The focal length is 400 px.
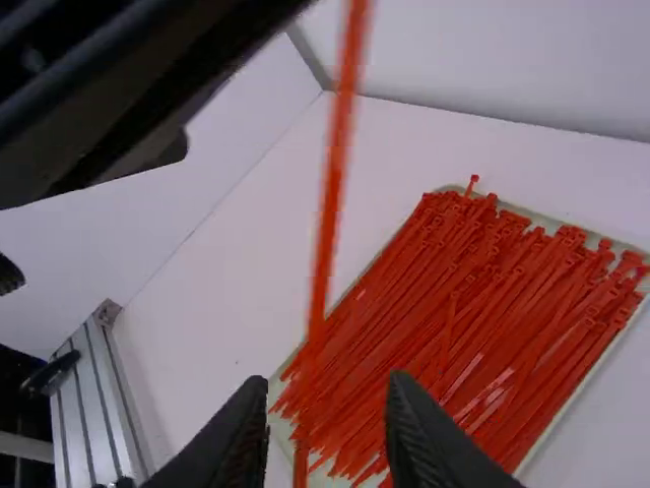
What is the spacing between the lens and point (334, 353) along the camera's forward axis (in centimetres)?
46.5

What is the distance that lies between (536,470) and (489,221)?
0.835 feet

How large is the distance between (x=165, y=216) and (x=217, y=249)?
0.443 ft

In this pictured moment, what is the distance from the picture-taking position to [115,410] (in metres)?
0.565

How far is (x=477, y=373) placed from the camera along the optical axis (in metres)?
0.370

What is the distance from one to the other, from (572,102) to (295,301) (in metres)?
0.430

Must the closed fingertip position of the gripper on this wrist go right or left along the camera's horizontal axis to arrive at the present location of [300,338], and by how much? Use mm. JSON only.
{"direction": "left", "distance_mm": 34}

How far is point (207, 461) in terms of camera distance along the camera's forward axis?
2.30 inches

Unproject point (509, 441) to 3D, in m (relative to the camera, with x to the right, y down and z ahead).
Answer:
(0.152, 0.161, 0.329)

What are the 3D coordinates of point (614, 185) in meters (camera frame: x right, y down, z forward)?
(0.304, -0.067, 0.415)

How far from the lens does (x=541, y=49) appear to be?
452 millimetres

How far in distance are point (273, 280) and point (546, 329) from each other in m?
0.372

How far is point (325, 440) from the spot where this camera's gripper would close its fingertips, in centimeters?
36.0

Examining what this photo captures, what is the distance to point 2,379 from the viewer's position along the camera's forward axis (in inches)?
57.49

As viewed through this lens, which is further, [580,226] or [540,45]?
[540,45]

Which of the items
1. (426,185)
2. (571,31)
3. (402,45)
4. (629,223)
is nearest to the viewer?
(629,223)

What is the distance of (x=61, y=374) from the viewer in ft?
2.229

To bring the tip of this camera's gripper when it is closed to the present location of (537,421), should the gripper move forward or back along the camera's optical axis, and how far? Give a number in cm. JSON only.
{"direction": "forward", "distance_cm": 23.1}

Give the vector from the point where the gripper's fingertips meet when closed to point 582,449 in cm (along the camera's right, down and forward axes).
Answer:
(19.9, 12.2, 21.3)

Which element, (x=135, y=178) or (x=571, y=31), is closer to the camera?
(x=571, y=31)

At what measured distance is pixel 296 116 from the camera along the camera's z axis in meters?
0.847

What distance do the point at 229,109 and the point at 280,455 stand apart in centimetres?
60.9

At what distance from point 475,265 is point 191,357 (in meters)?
0.429

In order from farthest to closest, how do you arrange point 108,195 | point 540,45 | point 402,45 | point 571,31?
point 108,195 → point 402,45 → point 540,45 → point 571,31

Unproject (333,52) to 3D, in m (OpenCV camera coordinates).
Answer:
(0.014, -0.379, 0.766)

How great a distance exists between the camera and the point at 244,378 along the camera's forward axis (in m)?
0.523

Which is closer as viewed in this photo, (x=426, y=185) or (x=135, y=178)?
(x=426, y=185)
